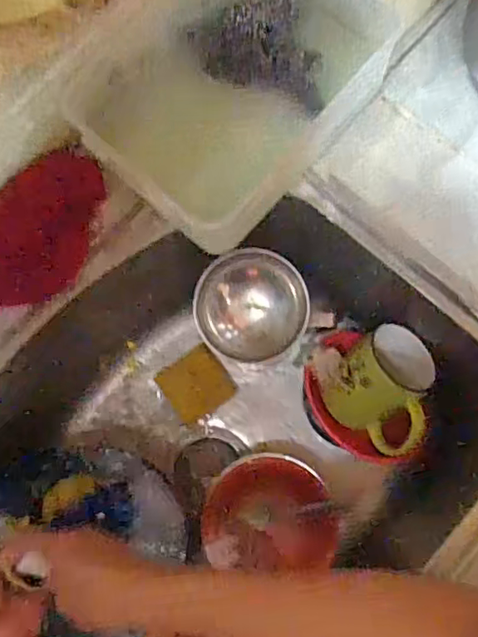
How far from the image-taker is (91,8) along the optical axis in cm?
47.1

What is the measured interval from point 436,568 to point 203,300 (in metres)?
0.313

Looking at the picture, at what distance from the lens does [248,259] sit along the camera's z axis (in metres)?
0.579

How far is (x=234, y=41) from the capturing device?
545 millimetres

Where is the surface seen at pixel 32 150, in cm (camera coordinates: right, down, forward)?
(-17.9, -14.6, 50.4)

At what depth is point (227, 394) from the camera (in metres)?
0.739

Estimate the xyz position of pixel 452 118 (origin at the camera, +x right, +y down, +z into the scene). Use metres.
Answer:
(0.205, -0.192, 0.561)

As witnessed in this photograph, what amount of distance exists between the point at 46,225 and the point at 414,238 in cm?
33.8

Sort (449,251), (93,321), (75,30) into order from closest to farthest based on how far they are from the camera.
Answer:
1. (75,30)
2. (449,251)
3. (93,321)

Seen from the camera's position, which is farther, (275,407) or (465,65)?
(275,407)

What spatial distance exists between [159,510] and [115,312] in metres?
0.239

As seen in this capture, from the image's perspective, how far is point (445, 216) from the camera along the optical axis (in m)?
0.536

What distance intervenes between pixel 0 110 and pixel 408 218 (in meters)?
0.363

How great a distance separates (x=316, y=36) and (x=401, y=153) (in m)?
0.136

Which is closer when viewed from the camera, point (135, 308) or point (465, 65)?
point (465, 65)

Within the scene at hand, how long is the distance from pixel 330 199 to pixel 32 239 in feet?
0.910

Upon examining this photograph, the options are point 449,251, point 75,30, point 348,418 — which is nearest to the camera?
point 75,30

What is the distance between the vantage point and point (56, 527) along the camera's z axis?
558 mm

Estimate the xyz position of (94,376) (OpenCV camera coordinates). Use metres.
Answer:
(-0.175, 0.070, 0.702)

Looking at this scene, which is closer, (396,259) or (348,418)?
(396,259)

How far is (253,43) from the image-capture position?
1.790 feet

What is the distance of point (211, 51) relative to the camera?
54.2cm

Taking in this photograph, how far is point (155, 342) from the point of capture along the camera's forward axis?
2.395 feet
